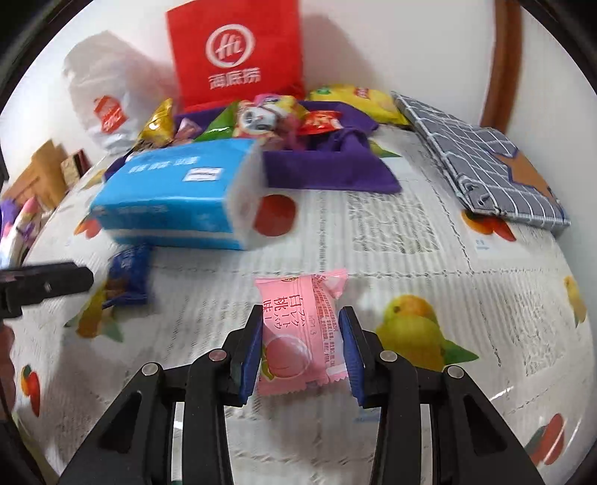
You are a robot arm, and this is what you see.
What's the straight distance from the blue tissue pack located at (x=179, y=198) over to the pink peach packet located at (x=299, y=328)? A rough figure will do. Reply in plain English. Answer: Measured in 3D, the distance from the blue tissue pack located at (x=179, y=198) to the pink peach packet located at (x=299, y=328) is 0.11 meters.
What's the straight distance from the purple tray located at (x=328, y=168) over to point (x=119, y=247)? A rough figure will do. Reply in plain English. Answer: Measured in 3D, the distance from the purple tray located at (x=328, y=168) to point (x=119, y=247) is 0.22 meters.
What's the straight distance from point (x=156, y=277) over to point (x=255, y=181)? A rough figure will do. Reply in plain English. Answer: Measured in 3D, the distance from point (x=156, y=277) to point (x=255, y=181) is 0.11 meters.
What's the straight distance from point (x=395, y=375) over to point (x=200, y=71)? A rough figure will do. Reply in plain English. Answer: Measured in 3D, the distance from point (x=395, y=375) to point (x=200, y=71) is 0.47 meters.
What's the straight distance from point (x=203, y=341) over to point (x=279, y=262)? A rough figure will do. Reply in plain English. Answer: Measured in 3D, the distance from point (x=203, y=341) to point (x=279, y=262) is 0.08 meters.
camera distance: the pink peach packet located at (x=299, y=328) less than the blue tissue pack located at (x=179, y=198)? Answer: yes
